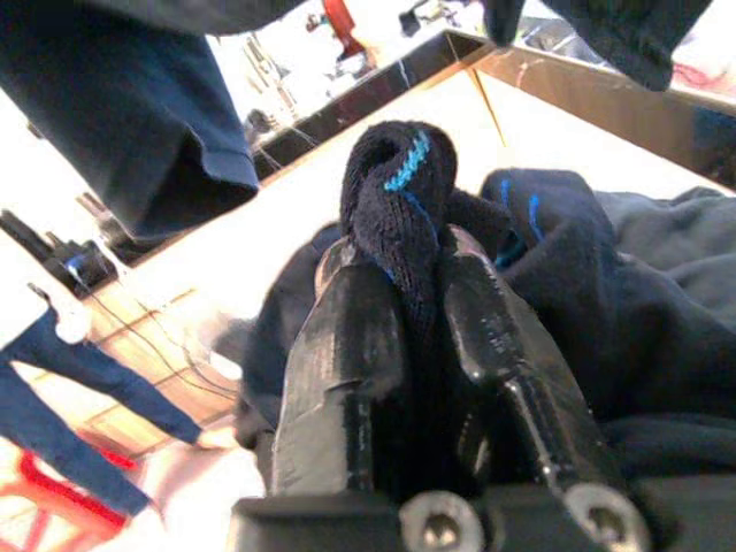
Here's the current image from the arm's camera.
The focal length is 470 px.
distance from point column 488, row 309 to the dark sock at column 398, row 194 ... 24 mm.
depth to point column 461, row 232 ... 83 mm.
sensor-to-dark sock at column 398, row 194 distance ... 75 mm.
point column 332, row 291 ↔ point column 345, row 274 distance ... 4 mm.
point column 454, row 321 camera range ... 63 mm.
